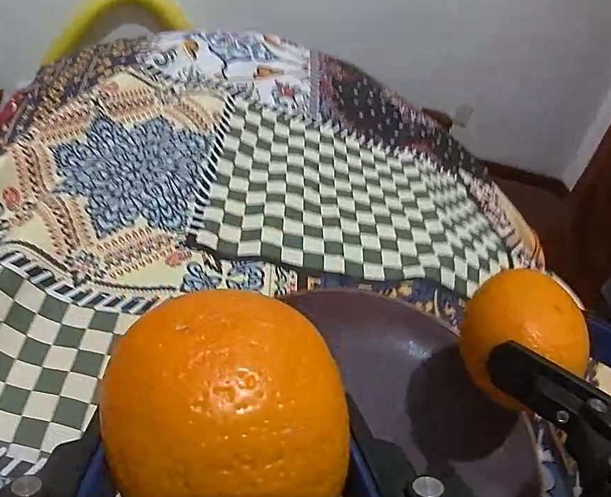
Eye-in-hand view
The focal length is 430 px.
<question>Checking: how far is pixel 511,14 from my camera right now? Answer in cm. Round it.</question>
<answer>131 cm</answer>
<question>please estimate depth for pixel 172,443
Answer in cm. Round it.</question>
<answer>7 cm</answer>
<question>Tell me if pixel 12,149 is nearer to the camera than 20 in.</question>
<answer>yep</answer>
